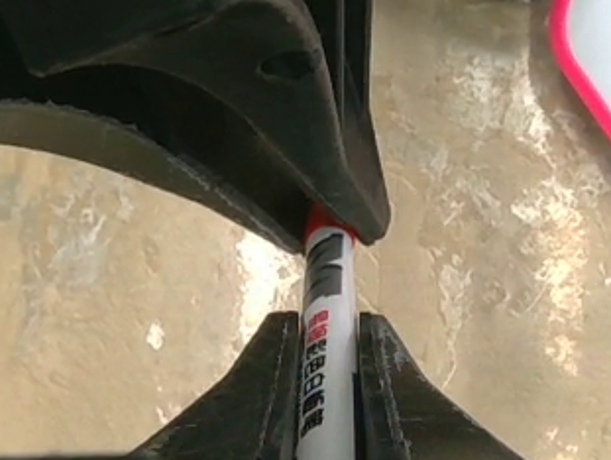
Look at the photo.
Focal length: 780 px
Prompt: quick check: pixel 136,289 or pixel 342,175 closer to cam?
1) pixel 136,289 2) pixel 342,175
Response: 2

Prompt: Which sits in front relative to the camera, pixel 55,341 or pixel 415,409?
1) pixel 415,409 2) pixel 55,341
Response: 1

Prompt: How far does pixel 537,370 lie from the point of view of this shot?
1) 47.6 centimetres 2) 26.7 centimetres
Response: 2

Prompt: Need the closer of pixel 364,14 and pixel 608,346 to the camera.
1) pixel 608,346 2) pixel 364,14
Response: 2

